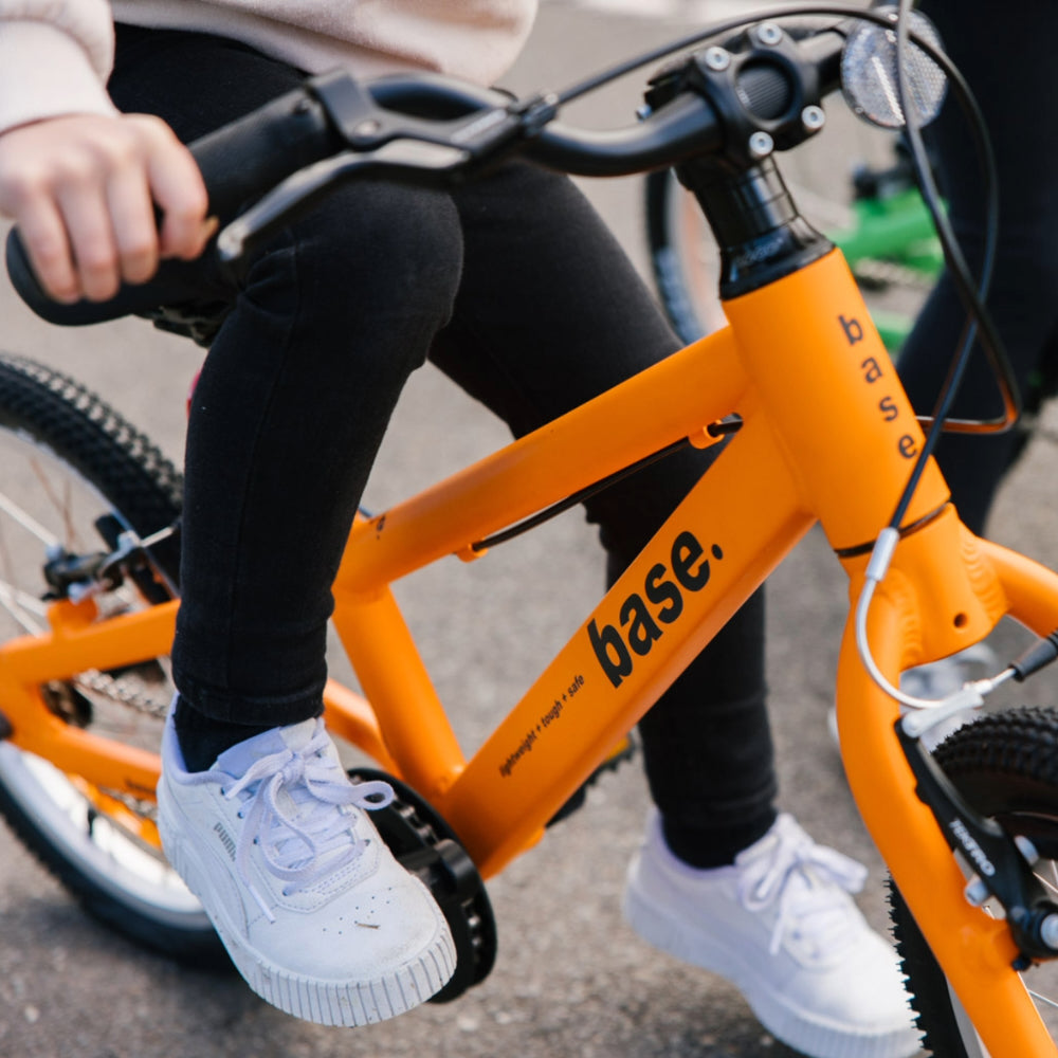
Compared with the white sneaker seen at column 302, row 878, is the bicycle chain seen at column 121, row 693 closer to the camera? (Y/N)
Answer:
N
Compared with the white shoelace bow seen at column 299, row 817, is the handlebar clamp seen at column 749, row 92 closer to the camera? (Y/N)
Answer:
Y
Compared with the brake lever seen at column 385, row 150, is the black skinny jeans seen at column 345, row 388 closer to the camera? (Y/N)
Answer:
N
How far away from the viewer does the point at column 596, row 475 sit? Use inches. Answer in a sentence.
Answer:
Relative to the camera, the point at column 596, row 475 sits at a depth of 30.9 inches.
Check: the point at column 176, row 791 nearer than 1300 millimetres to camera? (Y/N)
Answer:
Y
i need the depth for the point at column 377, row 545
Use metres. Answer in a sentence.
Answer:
The distance between the lens and the point at column 377, row 545 is 0.852 metres.
